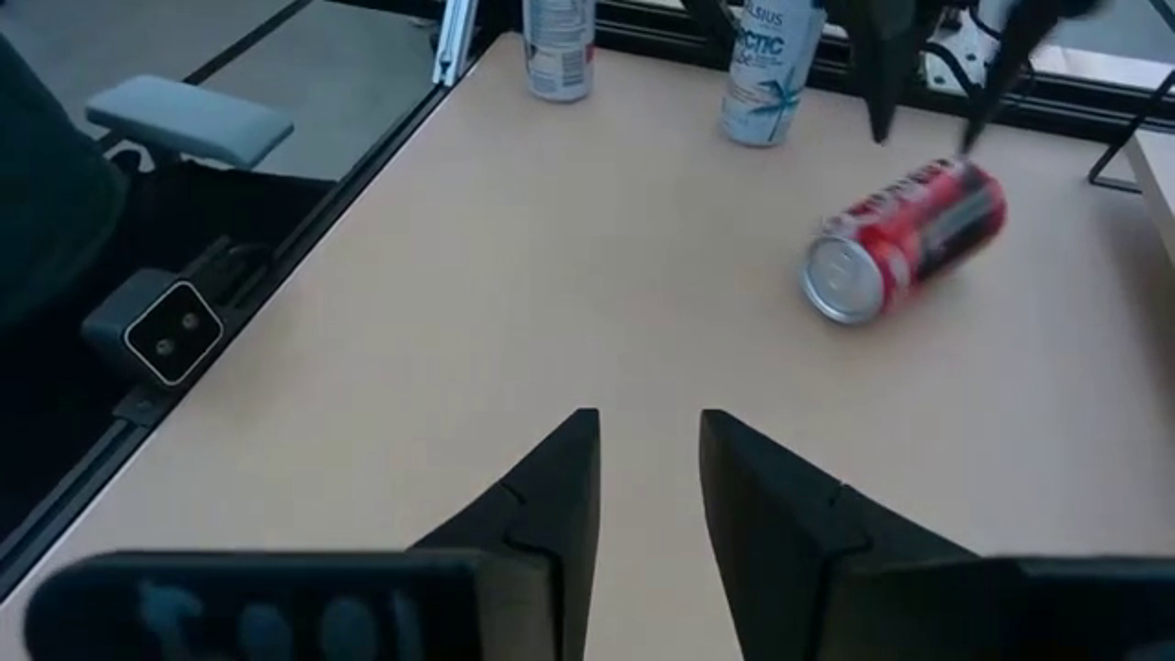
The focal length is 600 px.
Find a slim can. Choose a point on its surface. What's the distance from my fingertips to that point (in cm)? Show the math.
Where the fingertips would meet: at (653, 434), depth ~ 10.9 cm
Slim can: at (544, 30), depth ~ 45.2 cm
Ahead = object depth - fingertip depth = 45.2 - 10.9 = 34.3 cm
Right of the fingertips ~ -5.0 cm
Down from the fingertips ~ -25.0 cm
Straight-line distance = sqrt(ahead**2 + right**2 + down**2) = sqrt(34.3**2 + (-5.0)**2 + (-25.0)**2) = 42.7 cm
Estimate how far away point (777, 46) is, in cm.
40.5
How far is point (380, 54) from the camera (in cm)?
227.0
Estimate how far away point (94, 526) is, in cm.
26.5
